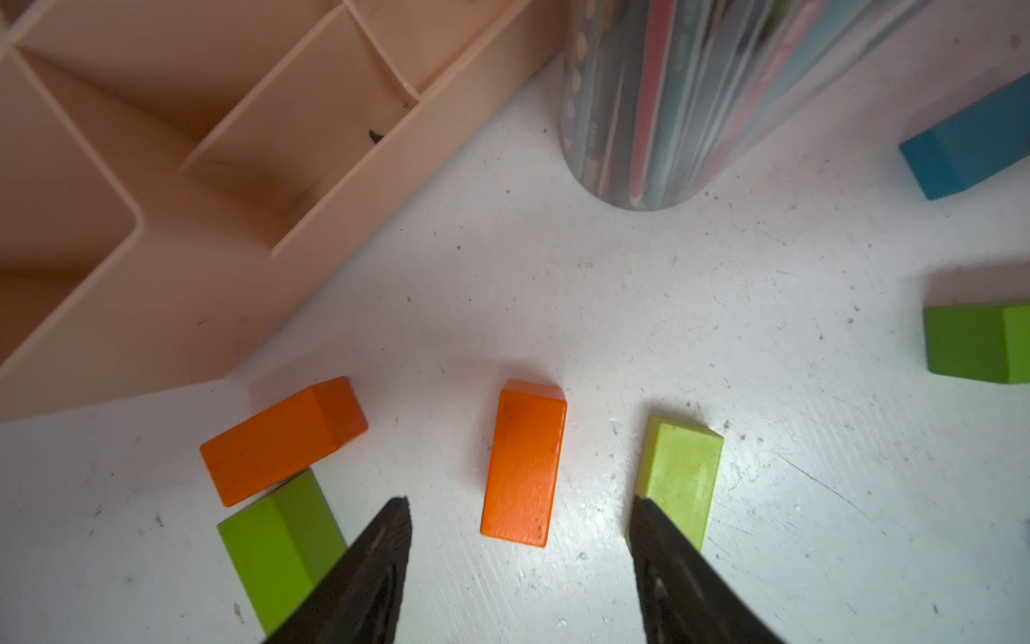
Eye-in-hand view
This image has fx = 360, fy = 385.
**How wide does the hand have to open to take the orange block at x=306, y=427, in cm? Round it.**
About 3 cm across.

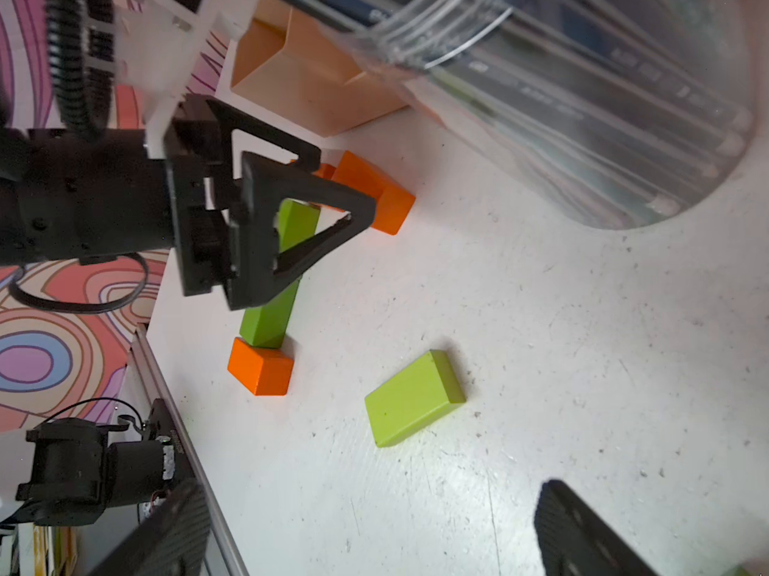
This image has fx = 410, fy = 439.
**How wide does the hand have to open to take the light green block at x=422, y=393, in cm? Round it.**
About 3 cm across.

